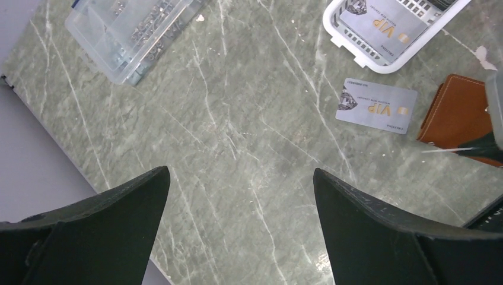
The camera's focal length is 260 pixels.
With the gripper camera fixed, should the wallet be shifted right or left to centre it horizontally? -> Left
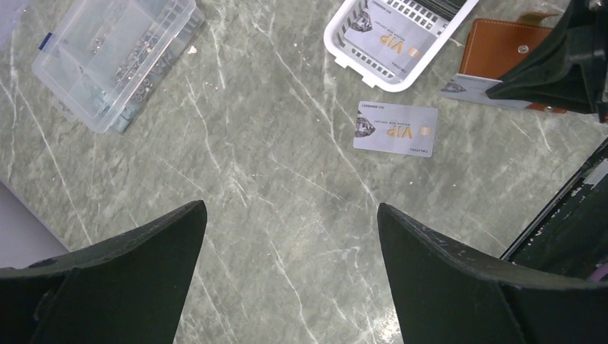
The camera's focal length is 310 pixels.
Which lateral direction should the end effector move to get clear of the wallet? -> Left
